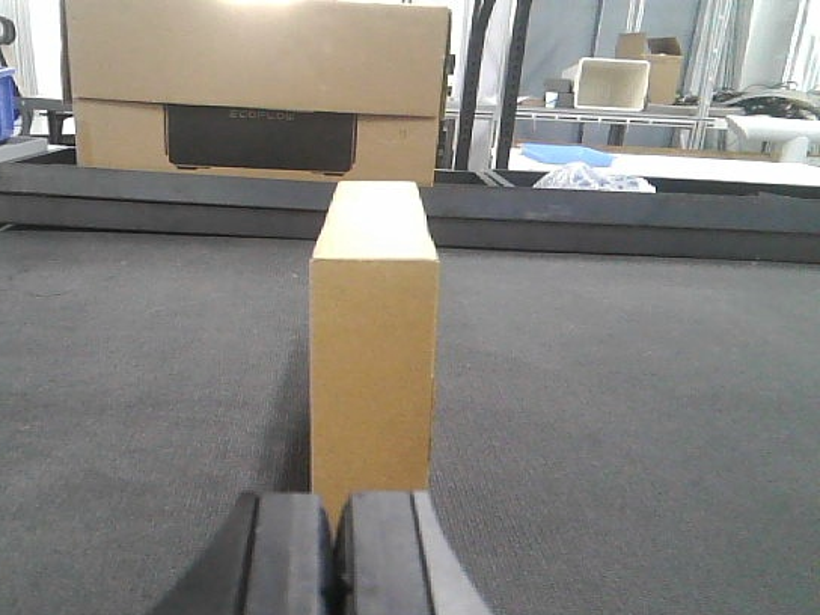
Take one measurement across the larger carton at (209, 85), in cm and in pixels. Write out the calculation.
Actual span: about 46.9 cm
Edges: (73, 81), (442, 94)
Apparent span = sqrt((442 - 73)^2 + (94 - 81)^2) = 369 px
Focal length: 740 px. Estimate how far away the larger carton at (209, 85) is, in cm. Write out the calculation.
Depth = focal length * actual span / apparent span = 740 * 46.9 / 369 = 94.1 cm
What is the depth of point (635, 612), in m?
0.345
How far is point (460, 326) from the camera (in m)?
0.705
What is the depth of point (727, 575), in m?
0.374
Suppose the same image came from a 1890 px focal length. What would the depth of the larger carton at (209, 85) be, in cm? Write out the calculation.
Depth = focal length * actual span / apparent span = 1890 * 46.9 / 369 = 240.2 cm
